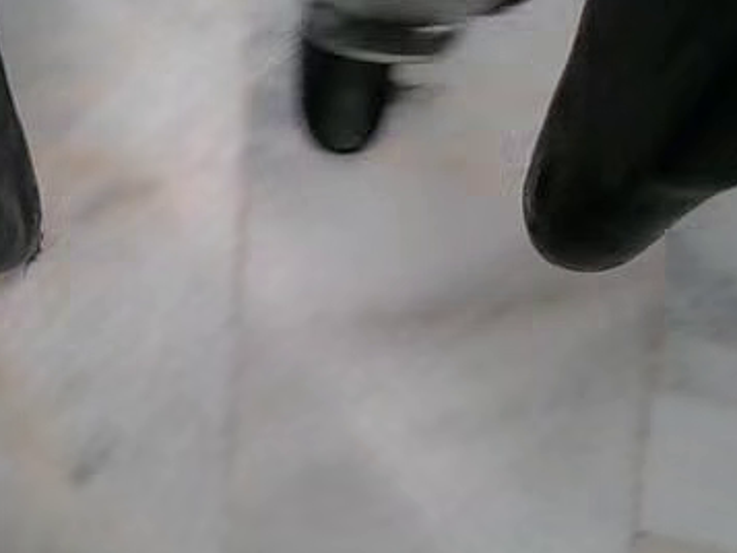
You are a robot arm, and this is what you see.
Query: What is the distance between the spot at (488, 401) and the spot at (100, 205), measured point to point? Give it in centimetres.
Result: 33.4 cm
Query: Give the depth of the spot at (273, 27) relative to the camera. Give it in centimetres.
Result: 61.0 cm
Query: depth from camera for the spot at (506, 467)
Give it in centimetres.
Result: 64.2 cm
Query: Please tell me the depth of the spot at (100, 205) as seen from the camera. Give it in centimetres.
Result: 61.2 cm
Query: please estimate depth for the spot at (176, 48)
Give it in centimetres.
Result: 60.6 cm
